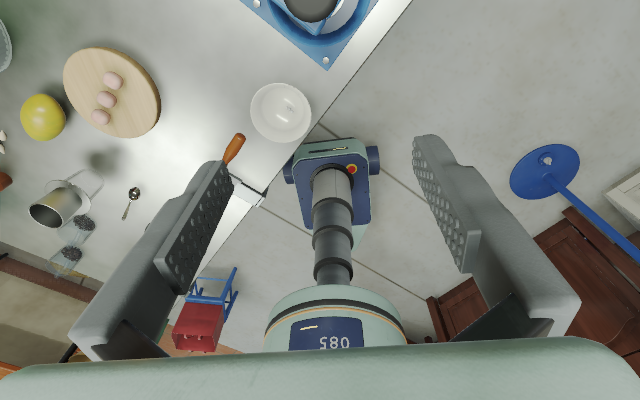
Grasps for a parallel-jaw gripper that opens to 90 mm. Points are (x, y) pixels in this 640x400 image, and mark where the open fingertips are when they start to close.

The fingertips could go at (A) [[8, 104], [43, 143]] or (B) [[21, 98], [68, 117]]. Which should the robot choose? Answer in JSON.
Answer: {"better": "B", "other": "slips"}

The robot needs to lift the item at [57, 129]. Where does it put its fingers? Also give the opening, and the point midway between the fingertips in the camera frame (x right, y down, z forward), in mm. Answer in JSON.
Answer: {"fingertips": [[25, 96], [61, 136]], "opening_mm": 90, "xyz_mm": [-573, -171, 632]}

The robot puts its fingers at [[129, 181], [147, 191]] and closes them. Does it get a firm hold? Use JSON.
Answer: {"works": false, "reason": "slips"}

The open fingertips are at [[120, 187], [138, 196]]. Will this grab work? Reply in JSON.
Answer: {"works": false, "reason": "slips"}

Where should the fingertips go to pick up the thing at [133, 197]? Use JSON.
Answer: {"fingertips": [[121, 183], [149, 201]]}

